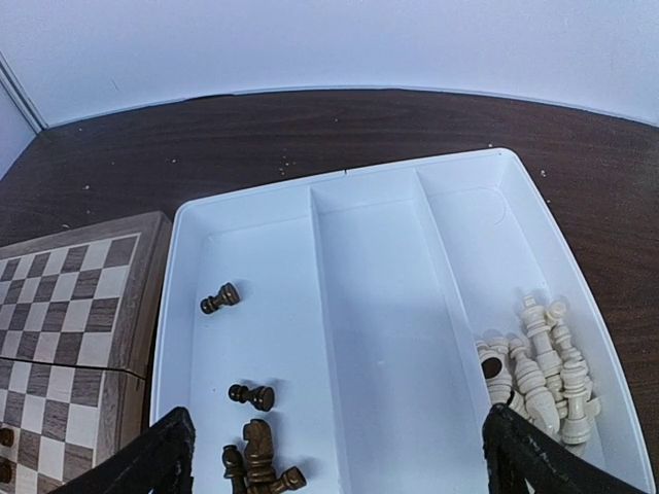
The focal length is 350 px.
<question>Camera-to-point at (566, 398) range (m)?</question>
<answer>0.160 m</answer>
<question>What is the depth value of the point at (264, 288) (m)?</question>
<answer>0.248 m</answer>
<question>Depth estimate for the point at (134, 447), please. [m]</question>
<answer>0.065 m</answer>
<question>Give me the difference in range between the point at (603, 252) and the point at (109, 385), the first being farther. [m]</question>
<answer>0.035 m</answer>
